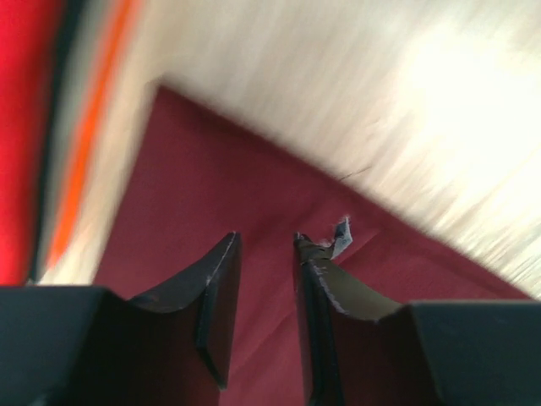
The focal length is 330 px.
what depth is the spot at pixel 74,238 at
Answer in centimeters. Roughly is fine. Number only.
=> 22
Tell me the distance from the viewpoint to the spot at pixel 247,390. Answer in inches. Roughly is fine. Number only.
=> 9
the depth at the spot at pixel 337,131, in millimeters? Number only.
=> 156
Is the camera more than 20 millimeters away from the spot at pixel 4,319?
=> Yes.
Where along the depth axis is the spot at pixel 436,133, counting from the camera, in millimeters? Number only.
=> 146
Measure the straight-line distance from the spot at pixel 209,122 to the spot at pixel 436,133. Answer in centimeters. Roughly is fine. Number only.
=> 11
